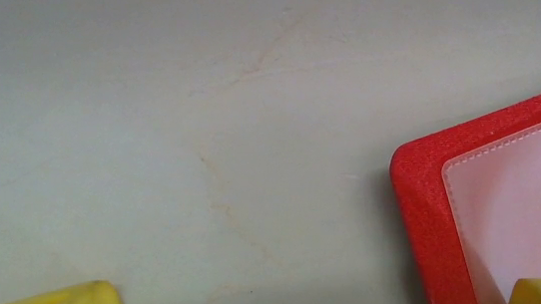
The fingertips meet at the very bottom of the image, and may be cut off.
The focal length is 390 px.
**Question:** Is the separation between the red card holder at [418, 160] and the tool tip below 10 cm? Write 1 for yes and 0 for no.
**Answer:** 1

